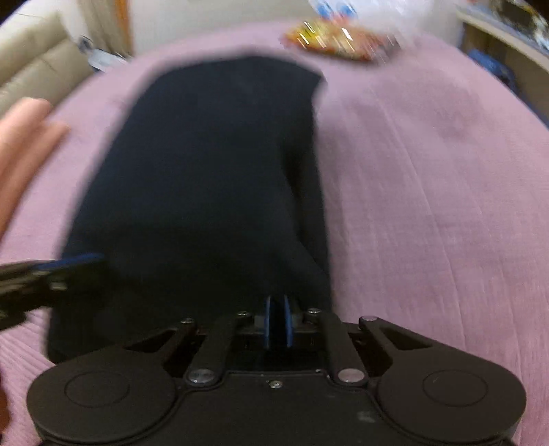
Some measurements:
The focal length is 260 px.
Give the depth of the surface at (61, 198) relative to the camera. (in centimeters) 33.5 centimeters, roughly.
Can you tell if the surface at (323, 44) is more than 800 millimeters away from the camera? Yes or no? no
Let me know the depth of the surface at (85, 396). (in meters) 0.038 meters.
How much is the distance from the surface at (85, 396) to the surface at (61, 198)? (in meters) My estimate is 0.471 meters.
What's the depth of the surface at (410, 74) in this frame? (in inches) Maybe 16.0 inches.
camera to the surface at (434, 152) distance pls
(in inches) It's 10.5 inches away.
